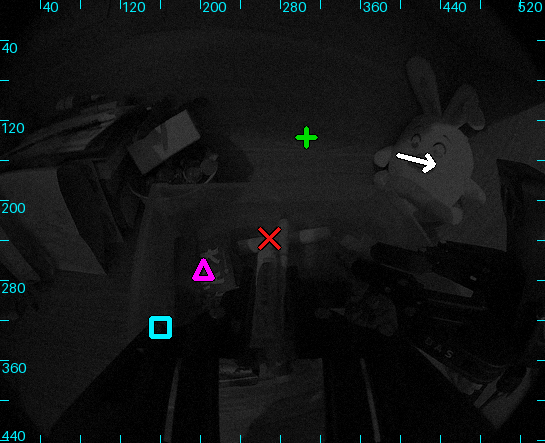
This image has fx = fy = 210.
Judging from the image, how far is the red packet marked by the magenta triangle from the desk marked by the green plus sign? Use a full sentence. Taking depth into account, the red packet marked by the magenta triangle and the desk marked by the green plus sign are 0.237 m apart.
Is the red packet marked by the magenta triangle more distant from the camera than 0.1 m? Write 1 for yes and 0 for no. 1
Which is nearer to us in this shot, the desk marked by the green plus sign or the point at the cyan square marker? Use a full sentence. Of the two, the desk marked by the green plus sign and the point at the cyan square marker, the one nearest the camera is the point at the cyan square marker.
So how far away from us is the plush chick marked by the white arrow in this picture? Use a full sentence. The plush chick marked by the white arrow appears at a camera distance of 0.229 m.
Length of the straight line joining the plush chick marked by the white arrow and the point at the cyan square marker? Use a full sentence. Between the plush chick marked by the white arrow and the point at the cyan square marker, the distance is 0.345 m.
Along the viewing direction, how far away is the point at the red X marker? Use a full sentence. Measured from the camera, the point at the red X marker is 0.211 m away.
